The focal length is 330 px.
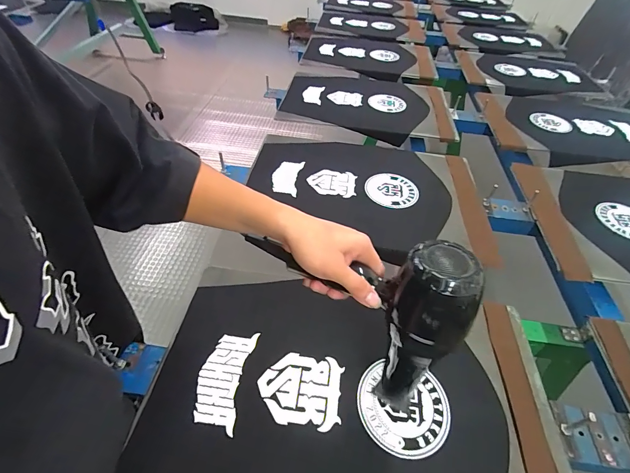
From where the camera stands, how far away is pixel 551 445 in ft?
1.554

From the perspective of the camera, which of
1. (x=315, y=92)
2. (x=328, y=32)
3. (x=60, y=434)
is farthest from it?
(x=328, y=32)

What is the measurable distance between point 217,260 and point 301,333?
0.750 feet

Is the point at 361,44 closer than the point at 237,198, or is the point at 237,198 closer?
the point at 237,198

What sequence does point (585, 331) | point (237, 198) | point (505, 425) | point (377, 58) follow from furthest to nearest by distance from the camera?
point (377, 58)
point (585, 331)
point (505, 425)
point (237, 198)

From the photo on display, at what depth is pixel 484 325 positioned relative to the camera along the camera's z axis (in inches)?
22.99

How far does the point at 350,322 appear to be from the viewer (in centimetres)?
57.4

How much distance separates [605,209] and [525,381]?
58.7 centimetres

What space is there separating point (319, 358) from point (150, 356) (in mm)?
268

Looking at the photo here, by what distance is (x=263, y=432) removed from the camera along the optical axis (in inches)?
20.21

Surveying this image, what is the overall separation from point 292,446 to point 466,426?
26.2 centimetres

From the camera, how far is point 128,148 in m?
0.322

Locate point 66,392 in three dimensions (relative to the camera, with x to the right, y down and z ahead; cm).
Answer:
(-19.9, 12.5, 27.5)

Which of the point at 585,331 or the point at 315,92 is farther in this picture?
the point at 315,92

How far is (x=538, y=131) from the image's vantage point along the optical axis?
1.171 m

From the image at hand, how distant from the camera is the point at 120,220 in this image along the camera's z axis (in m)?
0.389

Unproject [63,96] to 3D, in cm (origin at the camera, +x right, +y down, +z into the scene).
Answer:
(-19.4, -10.9, 25.7)

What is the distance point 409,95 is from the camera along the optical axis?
1230 millimetres

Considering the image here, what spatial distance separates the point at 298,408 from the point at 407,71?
1.392 metres

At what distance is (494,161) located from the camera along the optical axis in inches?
46.00

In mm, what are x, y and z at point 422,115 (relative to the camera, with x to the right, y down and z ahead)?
(370, -413, 1102)

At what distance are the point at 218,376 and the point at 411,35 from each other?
2.051 m
